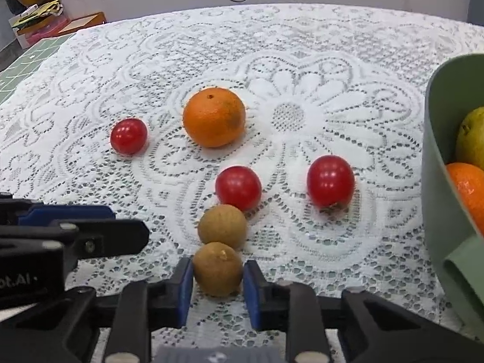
The round orange at (214, 115) is approximately 0.046 m in width.
Along the camera's viewing axis, the green bowl is 0.069 m out.
Given the yellow fruit at (216, 262) and the round orange at (214, 115), the farther one from the lens is the round orange.
